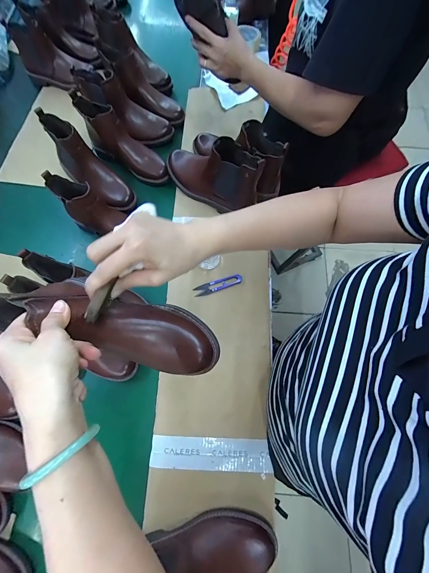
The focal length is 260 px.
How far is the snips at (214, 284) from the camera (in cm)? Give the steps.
Edges: (196, 293), (242, 277)
True size: about 11.8 cm
Size in pixels = sqrt((242 - 196)^2 + (293 - 277)^2) = 49 px
Distance from the camera = focal length * true size / size in pixels = 260 * 11.8 / 49 = 62.6 cm
